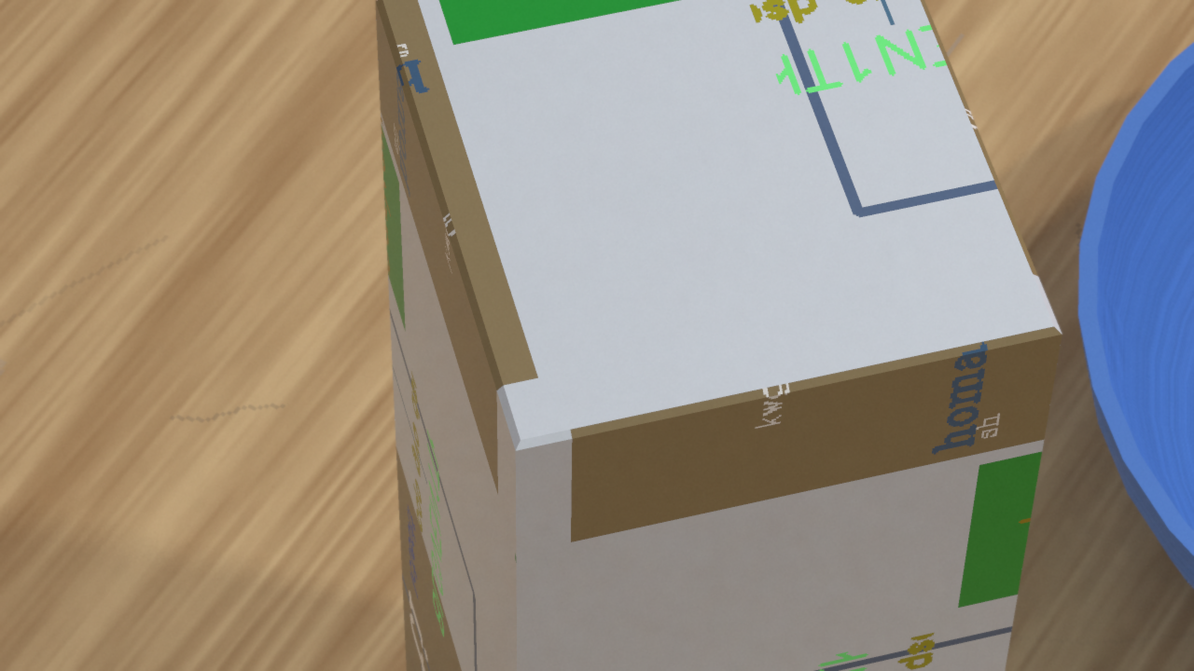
- the point at 775,450 or the point at 367,303 farther away: The point at 367,303.
- the point at 187,663 depth estimate: 27.4 inches.
- the point at 12,262 distance from viewpoint: 29.3 inches.
- the point at 263,159 or the point at 1007,443 farther away: The point at 263,159.
- distance the point at 889,253 to the point at 187,663: 9.0 inches.
- depth of the point at 889,253: 19.8 inches.
